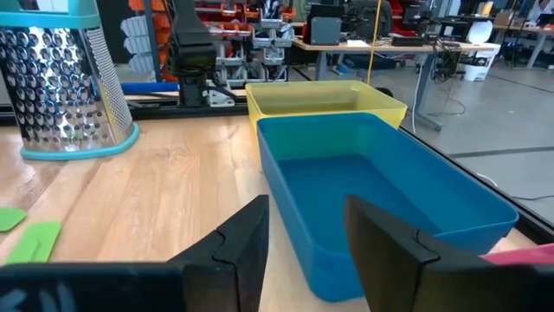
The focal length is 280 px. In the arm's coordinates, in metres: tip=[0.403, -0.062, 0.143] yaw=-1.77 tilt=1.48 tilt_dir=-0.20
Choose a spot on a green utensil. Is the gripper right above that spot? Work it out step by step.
Green utensil: pixel (31, 250)
Where the gripper would land: below the image
Error right in the image ~ -0.238 m
Error up in the image ~ 0.106 m
Image right, in the arm's axes = (cos(yaw), sin(yaw)) = (cos(-1.77), sin(-1.77)) = (-0.198, -0.980)
Image up, in the arm's axes = (-sin(yaw), cos(yaw)) = (0.980, -0.198)
Move = error right * image right + error up * image up = -0.238 * (-0.198, -0.980) + 0.106 * (0.980, -0.198) = (0.151, 0.212) m
Goal = tip + move = (0.403, -0.062) + (0.151, 0.212) = (0.554, 0.150) m
Length of the move = sqrt(0.151**2 + 0.212**2) = 0.260 m
Lined up (within 0.02 m)? 0.260 >= 0.02, so no
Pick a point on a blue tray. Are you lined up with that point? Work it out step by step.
Blue tray: pixel (333, 156)
Where the gripper would land: below the image
Error right in the image ~ 0.079 m
Error up in the image ~ 0.313 m
Image right, in the arm's axes = (cos(yaw), sin(yaw)) = (cos(-1.77), sin(-1.77)) = (-0.198, -0.980)
Image up, in the arm's axes = (-sin(yaw), cos(yaw)) = (0.980, -0.198)
Move = error right * image right + error up * image up = 0.079 * (-0.198, -0.980) + 0.313 * (0.980, -0.198) = (0.291, -0.139) m
Goal = tip + move = (0.403, -0.062) + (0.291, -0.139) = (0.694, -0.201) m
Length of the move = sqrt(0.291**2 + (-0.139)**2) = 0.322 m
Lined up (within 0.02 m)? 0.322 >= 0.02, so no
